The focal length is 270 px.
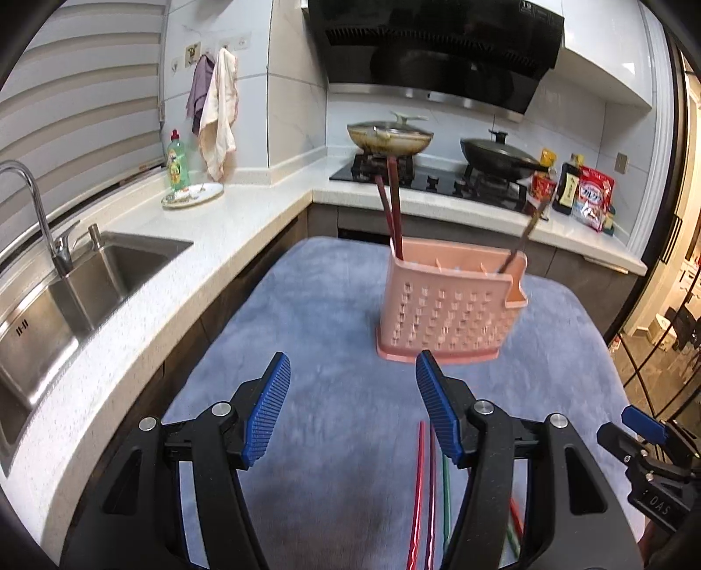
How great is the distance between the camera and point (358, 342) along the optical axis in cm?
36.5

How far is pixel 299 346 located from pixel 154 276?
0.909ft

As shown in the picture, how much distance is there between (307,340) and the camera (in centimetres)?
36.2

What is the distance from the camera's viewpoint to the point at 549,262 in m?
0.706

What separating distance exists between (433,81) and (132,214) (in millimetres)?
1214

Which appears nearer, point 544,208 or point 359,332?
point 544,208

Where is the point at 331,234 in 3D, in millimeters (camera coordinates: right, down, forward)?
(-61, -157, 827)

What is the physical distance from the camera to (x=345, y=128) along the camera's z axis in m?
1.133

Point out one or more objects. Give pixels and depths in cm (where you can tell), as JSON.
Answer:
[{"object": "steel sink", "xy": [66, 303]}, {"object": "plate", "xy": [193, 195], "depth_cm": 66.7}, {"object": "blue cloth", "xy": [333, 316], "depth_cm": 40.3}, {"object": "pink perforated utensil holder", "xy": [451, 307], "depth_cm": 28.6}, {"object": "stove", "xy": [438, 176]}]

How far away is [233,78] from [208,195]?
37.3 cm

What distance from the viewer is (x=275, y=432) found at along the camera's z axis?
250 millimetres

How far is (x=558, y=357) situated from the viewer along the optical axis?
0.343 m

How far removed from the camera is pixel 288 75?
667mm

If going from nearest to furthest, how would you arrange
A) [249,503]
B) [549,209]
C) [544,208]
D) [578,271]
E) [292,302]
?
1. [249,503]
2. [544,208]
3. [292,302]
4. [578,271]
5. [549,209]

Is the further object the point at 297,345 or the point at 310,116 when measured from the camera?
the point at 310,116

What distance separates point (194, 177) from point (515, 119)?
4.398ft

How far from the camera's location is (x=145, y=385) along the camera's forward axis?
248 mm

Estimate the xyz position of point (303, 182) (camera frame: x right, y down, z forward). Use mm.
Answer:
(-150, -324, 799)
